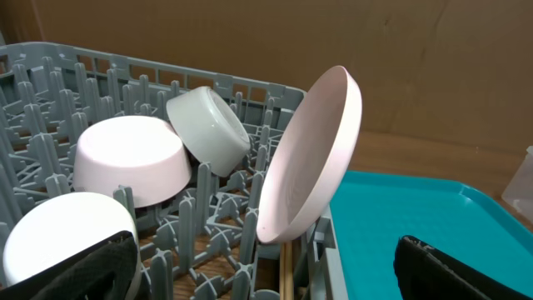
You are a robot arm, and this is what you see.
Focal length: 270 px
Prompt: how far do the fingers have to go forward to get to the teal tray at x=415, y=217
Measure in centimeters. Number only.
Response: 23.4

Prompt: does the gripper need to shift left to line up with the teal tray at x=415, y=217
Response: no

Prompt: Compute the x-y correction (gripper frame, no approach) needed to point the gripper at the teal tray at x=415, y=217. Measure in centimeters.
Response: 21.3 right / 18.4 down

